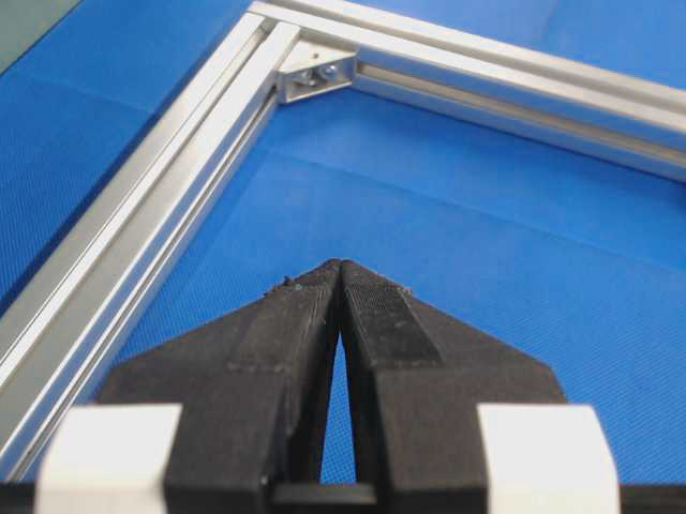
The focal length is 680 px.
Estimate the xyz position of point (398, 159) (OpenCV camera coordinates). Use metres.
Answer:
(0.031, -0.043, 0.315)

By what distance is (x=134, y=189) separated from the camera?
0.258 m

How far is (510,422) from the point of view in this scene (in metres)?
0.068

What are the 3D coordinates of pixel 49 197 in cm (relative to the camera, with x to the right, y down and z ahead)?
(-11.9, -2.3, 28.8)

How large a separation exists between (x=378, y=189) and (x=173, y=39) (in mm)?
146

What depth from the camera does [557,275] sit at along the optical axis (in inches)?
11.04

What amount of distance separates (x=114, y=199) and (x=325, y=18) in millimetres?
149

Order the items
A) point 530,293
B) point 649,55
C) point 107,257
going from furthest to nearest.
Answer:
point 649,55
point 530,293
point 107,257

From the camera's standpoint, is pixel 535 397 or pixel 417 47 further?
pixel 417 47

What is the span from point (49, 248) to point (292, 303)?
19.2 centimetres

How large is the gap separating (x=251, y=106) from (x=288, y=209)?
50mm

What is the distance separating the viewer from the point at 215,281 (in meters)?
0.267

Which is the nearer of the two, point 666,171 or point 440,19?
point 666,171

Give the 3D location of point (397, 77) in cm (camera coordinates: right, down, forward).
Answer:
(3.2, -8.6, 33.4)

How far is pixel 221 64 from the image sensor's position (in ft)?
1.024

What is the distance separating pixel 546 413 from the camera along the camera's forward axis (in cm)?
6.9

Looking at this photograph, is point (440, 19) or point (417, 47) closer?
point (417, 47)

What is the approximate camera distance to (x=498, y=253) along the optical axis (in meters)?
0.286

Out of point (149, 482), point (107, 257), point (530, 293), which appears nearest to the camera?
point (149, 482)

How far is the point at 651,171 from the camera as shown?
319mm

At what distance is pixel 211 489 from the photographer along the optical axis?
0.200 ft

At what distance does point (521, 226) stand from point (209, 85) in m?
0.150

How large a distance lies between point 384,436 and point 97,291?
0.596 feet
